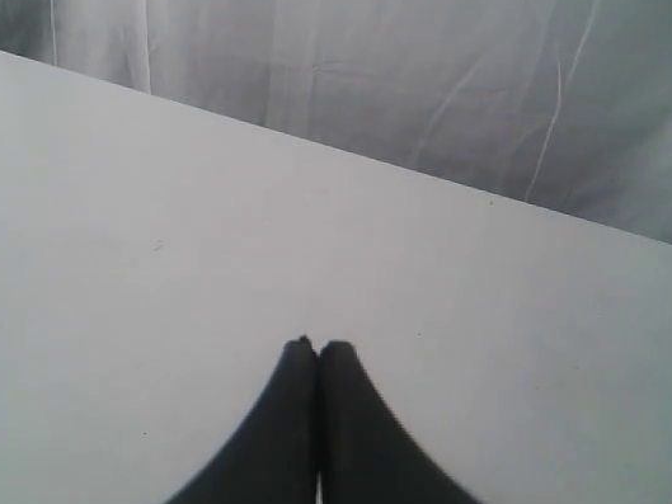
> Could you check which is nearer to the camera, the spot at 451,0 or the spot at 445,444?
The spot at 445,444
> Tell me how far it is between the spot at 135,85 and the spot at 451,0. Give it in metres.
0.445 metres
> When you look at this photo, can you tell me which of the two, the spot at 135,85 or the spot at 241,179, is positioned farther away from the camera that took it?
The spot at 135,85
> The spot at 252,343 — depth? Give it in metres.
0.465 metres
> Report the depth value at the spot at 460,112. Give it in metres.
0.799 metres
